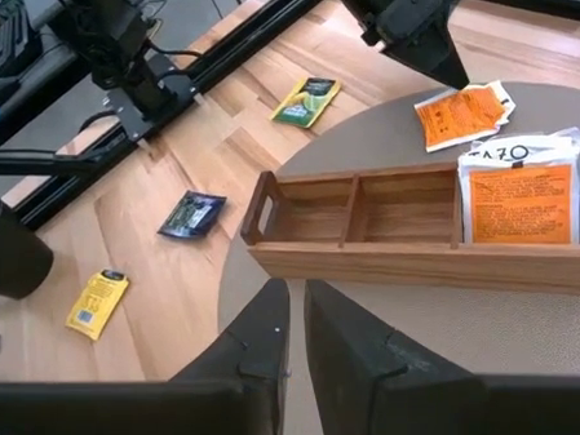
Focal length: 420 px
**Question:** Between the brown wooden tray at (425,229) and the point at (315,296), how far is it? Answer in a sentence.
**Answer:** Between the point at (315,296) and the brown wooden tray at (425,229), the distance is 25.2 centimeters.

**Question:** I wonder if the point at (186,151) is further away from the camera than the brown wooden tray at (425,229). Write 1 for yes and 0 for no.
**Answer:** 1

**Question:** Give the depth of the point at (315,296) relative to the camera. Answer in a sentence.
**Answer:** As far as I can tell, the point at (315,296) is 9.5 centimeters from the camera.

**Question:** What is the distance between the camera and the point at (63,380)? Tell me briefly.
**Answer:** The depth of the point at (63,380) is 41.2 centimeters.

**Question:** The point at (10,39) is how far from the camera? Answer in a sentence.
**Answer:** The point at (10,39) has a depth from the camera of 98.5 centimeters.

